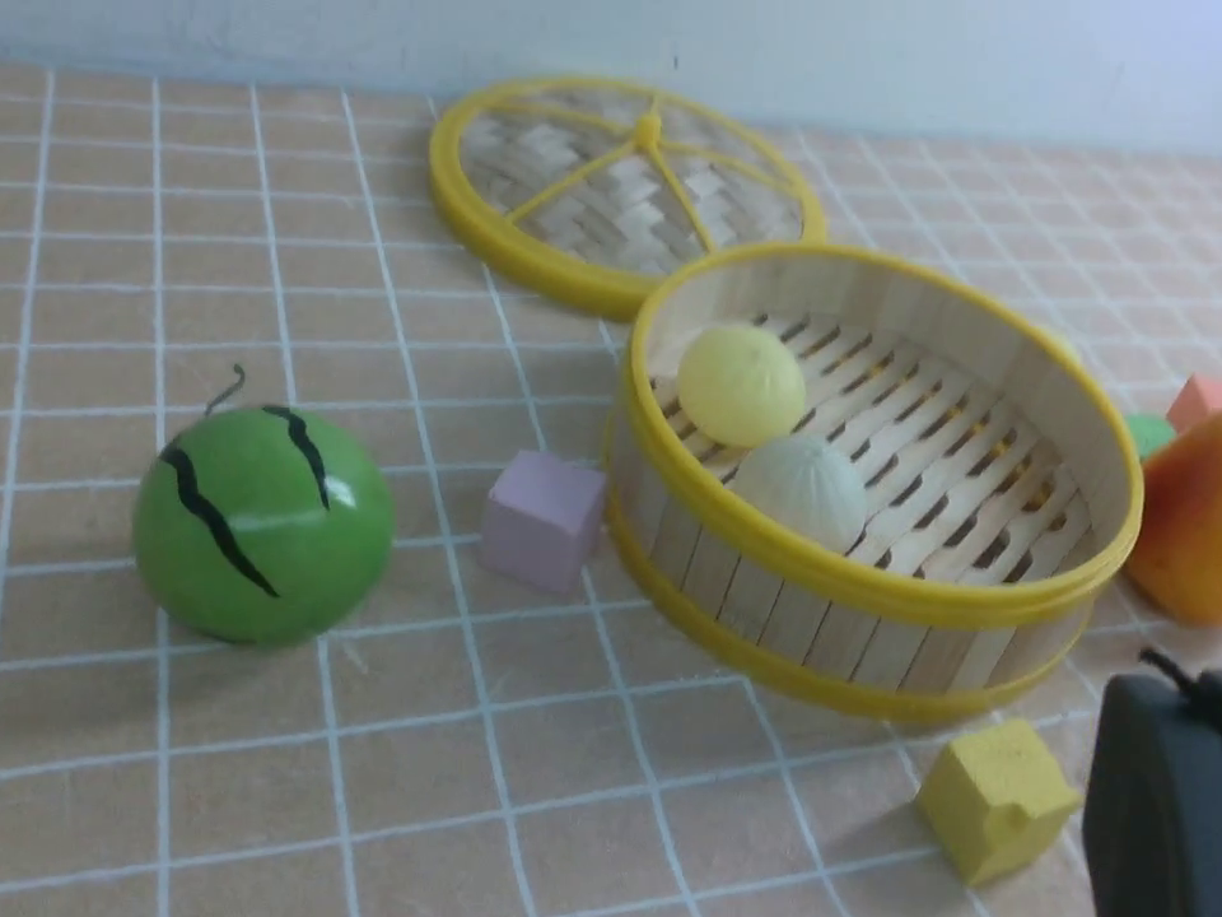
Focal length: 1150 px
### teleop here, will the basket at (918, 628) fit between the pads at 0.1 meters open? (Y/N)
N

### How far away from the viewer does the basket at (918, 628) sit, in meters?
0.389 meters

